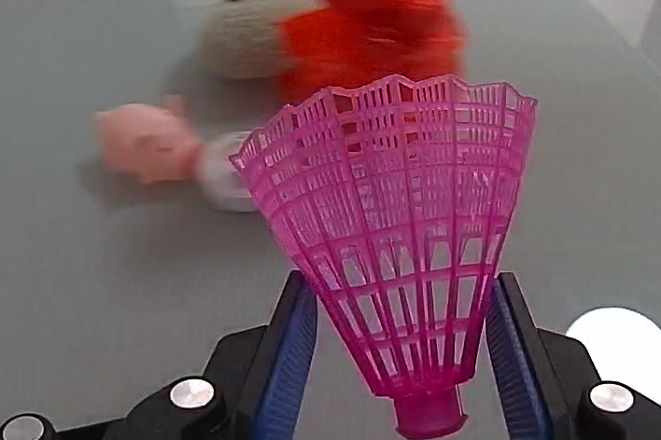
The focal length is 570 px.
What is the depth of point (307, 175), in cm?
10.3
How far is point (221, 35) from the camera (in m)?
0.27
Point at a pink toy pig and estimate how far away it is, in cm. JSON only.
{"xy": [145, 140], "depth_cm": 23.0}
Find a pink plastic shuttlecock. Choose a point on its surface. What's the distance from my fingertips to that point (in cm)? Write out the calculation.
Where the fingertips would meet: at (401, 292), depth: about 13.1 cm
Pink plastic shuttlecock: at (388, 186), depth: about 10.1 cm
Forward = object depth - fingertip depth = 10.1 - 13.1 = -3.0 cm
Right of the fingertips: about -0.2 cm
Down from the fingertips: about -2.7 cm
Distance = sqrt(forward^2 + right^2 + down^2) = sqrt((-3.0)^2 + (-0.2)^2 + (-2.7)^2) = 4.0 cm
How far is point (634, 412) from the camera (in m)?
0.07
